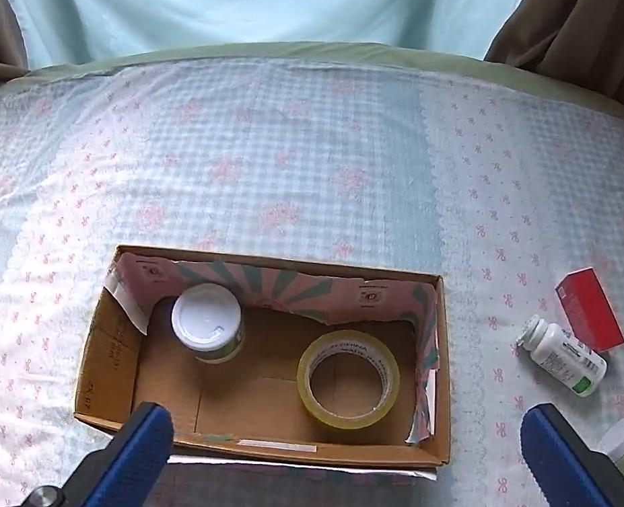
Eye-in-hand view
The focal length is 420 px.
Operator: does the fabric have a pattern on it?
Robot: Yes, it has a pink and blue pattern.
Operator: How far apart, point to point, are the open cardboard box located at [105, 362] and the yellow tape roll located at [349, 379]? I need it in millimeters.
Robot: 239
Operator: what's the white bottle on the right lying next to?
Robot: It's lying next to the red box.
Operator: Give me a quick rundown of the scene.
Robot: An open cardboard box sits on a patterned pink and blue fabric, with a white-lidded container and a roll of tape inside. To the right of it are a white bottle lying on its side and a red box. Two blue gripper fingers show at the bottom of the frame.
